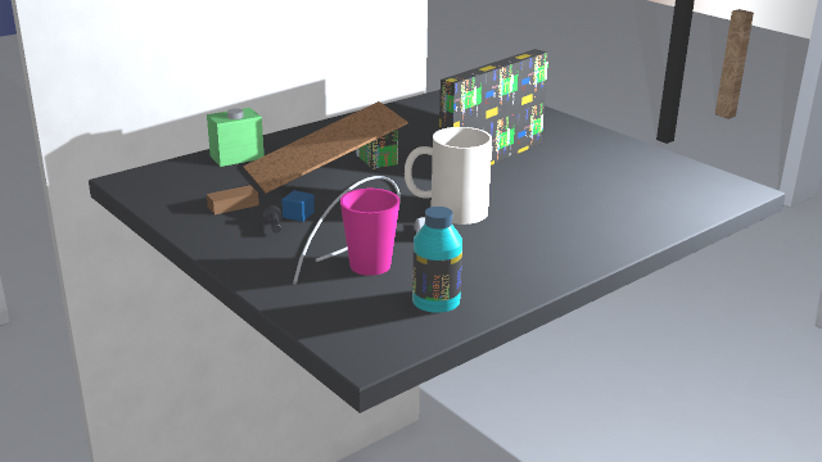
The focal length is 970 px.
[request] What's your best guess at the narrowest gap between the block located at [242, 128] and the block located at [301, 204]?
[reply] about 7.3 in
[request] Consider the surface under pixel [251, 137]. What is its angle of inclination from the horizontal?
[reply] about 90 deg
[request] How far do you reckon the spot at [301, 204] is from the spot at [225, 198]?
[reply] about 4.3 in
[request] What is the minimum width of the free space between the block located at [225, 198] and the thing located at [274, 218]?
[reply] about 2.0 in
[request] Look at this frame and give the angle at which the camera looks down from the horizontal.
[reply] about 27 deg
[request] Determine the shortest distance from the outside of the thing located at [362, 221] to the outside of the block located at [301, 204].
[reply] about 4.7 in
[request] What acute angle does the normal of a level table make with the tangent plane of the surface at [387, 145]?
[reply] about 0 deg
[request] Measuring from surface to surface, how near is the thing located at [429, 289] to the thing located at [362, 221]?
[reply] about 2.0 in
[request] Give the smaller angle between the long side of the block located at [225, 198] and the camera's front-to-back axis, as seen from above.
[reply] about 60 deg
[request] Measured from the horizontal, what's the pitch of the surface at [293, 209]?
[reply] about 90 deg
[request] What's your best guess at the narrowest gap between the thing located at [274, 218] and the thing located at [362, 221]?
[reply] about 4.4 in
